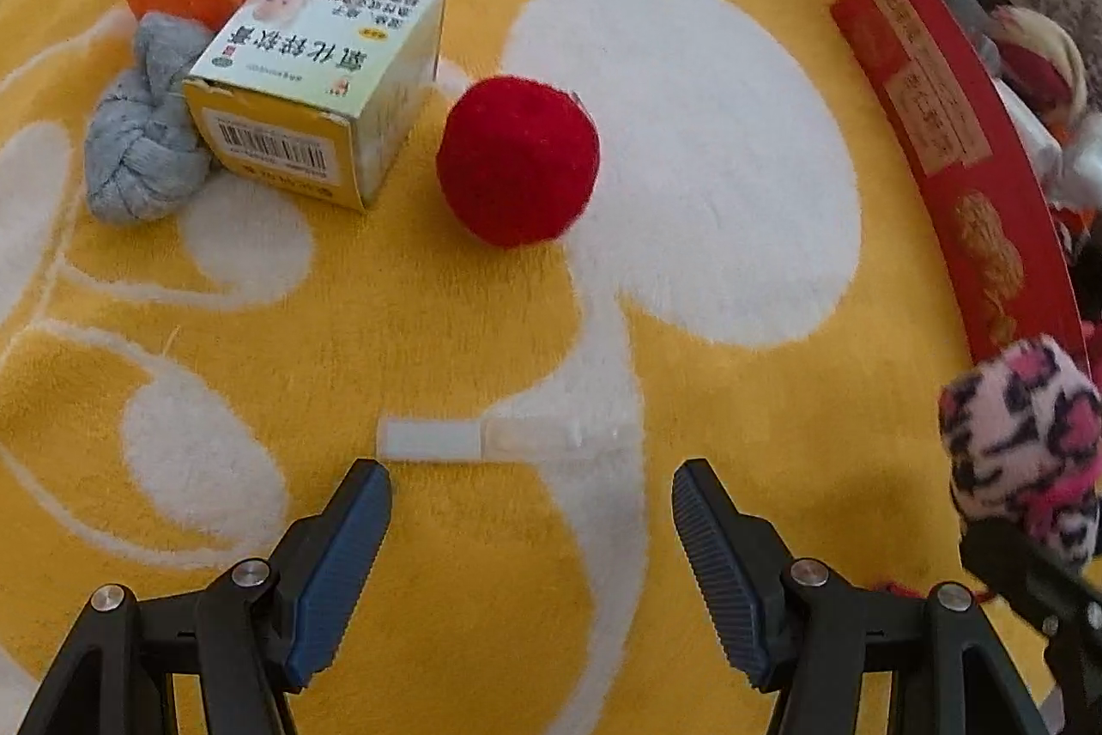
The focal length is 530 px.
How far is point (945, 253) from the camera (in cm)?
17.6
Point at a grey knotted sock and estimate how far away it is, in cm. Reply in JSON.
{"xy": [142, 146], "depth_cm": 9.7}
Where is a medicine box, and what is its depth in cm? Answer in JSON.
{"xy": [323, 77], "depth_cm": 9.2}
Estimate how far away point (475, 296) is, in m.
0.13
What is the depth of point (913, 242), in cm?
17.3
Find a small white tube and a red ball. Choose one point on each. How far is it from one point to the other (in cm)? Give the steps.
Small white tube: pixel (481, 438), depth ≈ 12.7 cm
Red ball: pixel (517, 159), depth ≈ 11.0 cm
Offset across the image ≈ 6.4 cm
Depth offset = 12.7 − 11.0 = 1.7 cm
Distance = √(offset across the image² + depth offset²) = √(6.4² + 1.7²) = 6.6 cm
